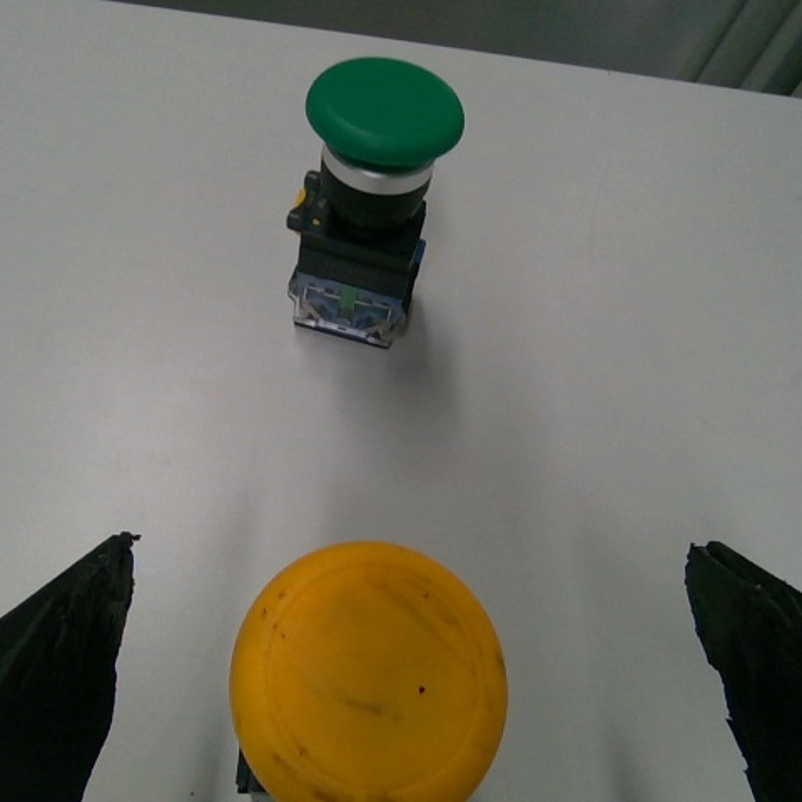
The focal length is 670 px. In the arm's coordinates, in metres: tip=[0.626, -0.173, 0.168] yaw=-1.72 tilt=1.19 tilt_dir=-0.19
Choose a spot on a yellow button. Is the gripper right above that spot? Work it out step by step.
Yellow button: pixel (366, 674)
Where the gripper would land: (399, 558)
Offset right in the picture ≈ -0.006 m
Offset up in the picture ≈ -0.019 m
Picture right, in the arm's axes = (cos(yaw), sin(yaw)) = (cos(-1.72), sin(-1.72)) = (-0.149, -0.989)
Picture up, in the arm's axes = (-sin(yaw), cos(yaw)) = (0.989, -0.149)
Move = offset right · picture right + offset up · picture up = -0.006 · (-0.149, -0.989) + (-0.019) · (0.989, -0.149) = (-0.018, 0.009) m
New position = tip + move = (0.626, -0.173) + (-0.018, 0.009) = (0.608, -0.164) m
Distance to move = √((-0.018)² + 0.009²) = 0.02012 m
Lined up (within 0.02 m)? 0.02012 ≥ 0.02, so no
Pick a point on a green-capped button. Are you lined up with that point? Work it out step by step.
Green-capped button: pixel (380, 151)
Where the gripper would land: (399, 558)
Offset right in the picture ≈ -0.002 m
Offset up in the picture ≈ 0.095 m
Picture right, in the arm's axes = (cos(yaw), sin(yaw)) = (cos(-1.72), sin(-1.72)) = (-0.149, -0.989)
Picture up, in the arm's axes = (-sin(yaw), cos(yaw)) = (0.989, -0.149)
Move = offset right · picture right + offset up · picture up = -0.002 · (-0.149, -0.989) + 0.095 · (0.989, -0.149) = (0.094, -0.012) m
New position = tip + move = (0.626, -0.173) + (0.094, -0.012) = (0.720, -0.185) m
Distance to move = √(0.094² + (-0.012)²) = 0.095 m
Lined up (within 0.02 m)? 0.095 ≥ 0.02, so no
